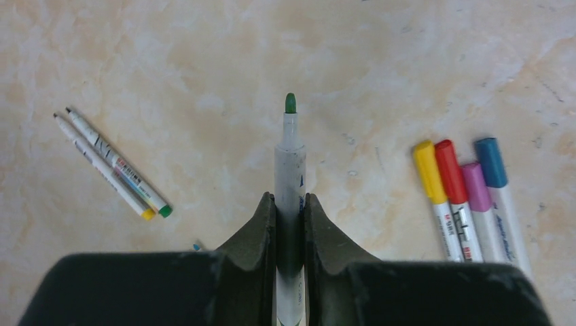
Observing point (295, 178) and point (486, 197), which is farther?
point (486, 197)

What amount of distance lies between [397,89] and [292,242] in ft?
0.429

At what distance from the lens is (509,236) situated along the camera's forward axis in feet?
0.611

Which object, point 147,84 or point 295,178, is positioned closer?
point 295,178

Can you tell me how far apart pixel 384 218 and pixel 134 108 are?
0.224m

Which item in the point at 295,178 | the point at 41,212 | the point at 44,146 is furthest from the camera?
the point at 41,212

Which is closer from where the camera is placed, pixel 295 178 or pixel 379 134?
pixel 295 178

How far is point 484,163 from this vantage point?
0.603 ft

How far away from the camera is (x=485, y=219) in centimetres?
18.7

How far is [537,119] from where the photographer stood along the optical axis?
177 millimetres

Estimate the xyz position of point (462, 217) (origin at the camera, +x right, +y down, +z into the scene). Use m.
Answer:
(0.112, 0.036, 0.192)

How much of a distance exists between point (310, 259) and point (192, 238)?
20.8 cm

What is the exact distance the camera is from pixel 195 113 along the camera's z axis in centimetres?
23.7

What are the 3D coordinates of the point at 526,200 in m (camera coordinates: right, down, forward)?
(0.152, 0.024, 0.188)

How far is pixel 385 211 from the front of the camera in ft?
0.704

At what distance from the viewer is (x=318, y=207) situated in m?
0.121

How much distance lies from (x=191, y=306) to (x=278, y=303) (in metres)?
0.103

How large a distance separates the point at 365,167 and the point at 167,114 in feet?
0.545

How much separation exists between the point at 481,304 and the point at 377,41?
188mm

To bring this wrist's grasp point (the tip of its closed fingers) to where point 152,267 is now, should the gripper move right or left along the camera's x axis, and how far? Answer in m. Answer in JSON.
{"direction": "left", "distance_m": 0.016}

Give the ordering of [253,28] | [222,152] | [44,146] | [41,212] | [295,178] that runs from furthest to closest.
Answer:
[41,212] > [44,146] > [222,152] > [253,28] > [295,178]

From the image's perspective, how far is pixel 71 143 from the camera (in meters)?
0.279

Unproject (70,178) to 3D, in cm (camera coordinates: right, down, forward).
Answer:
(-22.1, 1.5, 28.9)

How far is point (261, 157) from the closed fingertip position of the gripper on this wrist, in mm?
88

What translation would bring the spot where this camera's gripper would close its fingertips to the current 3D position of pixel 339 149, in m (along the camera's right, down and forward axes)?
(0.034, -0.029, 0.064)

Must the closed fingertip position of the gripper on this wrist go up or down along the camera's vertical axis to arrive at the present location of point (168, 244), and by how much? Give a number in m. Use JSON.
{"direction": "down", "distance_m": 0.058}

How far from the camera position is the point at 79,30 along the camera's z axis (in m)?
0.247
